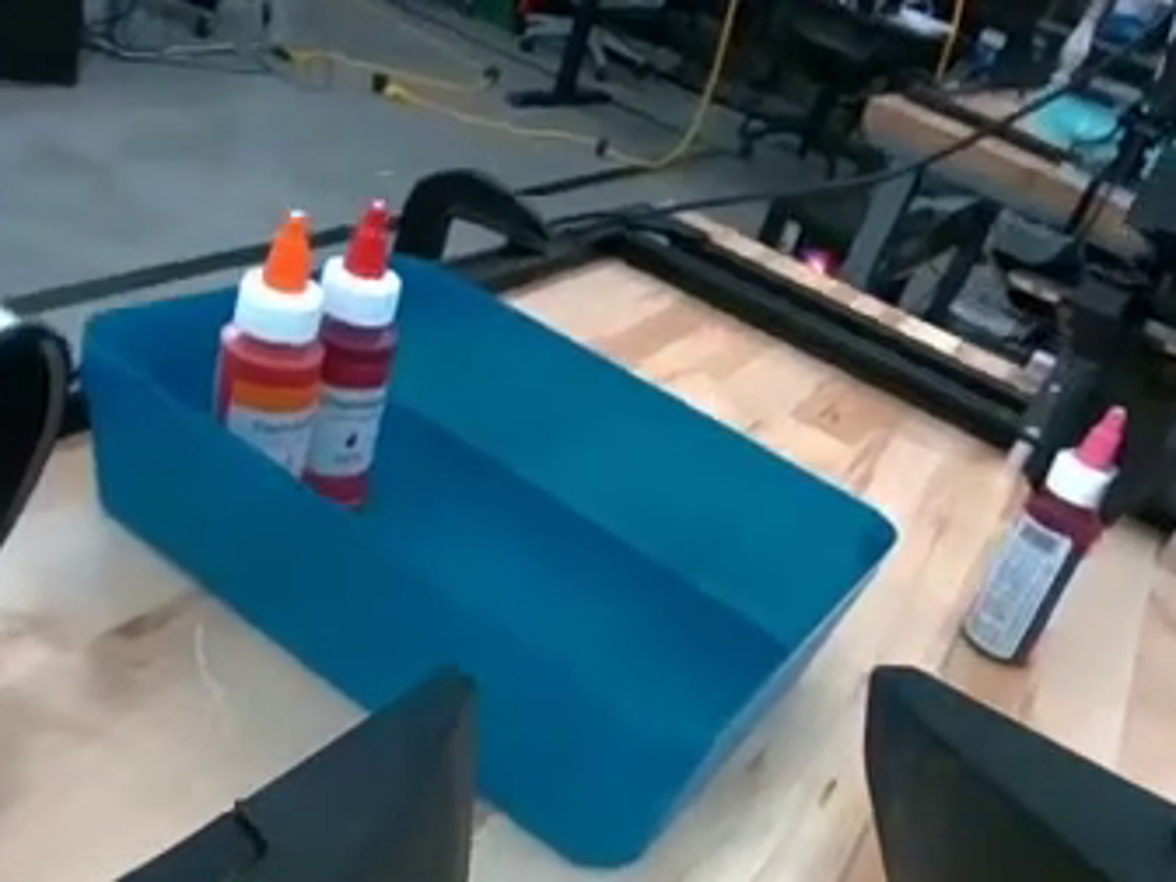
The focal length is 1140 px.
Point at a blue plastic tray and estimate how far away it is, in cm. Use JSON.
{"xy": [589, 554], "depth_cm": 48.0}
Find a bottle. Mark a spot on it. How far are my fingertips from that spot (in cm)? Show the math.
Where the fingertips would meet: at (684, 726), depth: about 11.0 cm
Bottle: at (1055, 530), depth: about 47.8 cm
Forward = object depth - fingertip depth = 47.8 - 11.0 = 36.8 cm
Right of the fingertips: about 19.1 cm
Down from the fingertips: about -1.8 cm
Straight-line distance = sqrt(forward^2 + right^2 + down^2) = sqrt(36.8^2 + 19.1^2 + (-1.8)^2) = 41.5 cm
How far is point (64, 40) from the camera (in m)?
3.099
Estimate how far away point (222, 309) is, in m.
0.430
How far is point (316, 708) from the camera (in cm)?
35.8
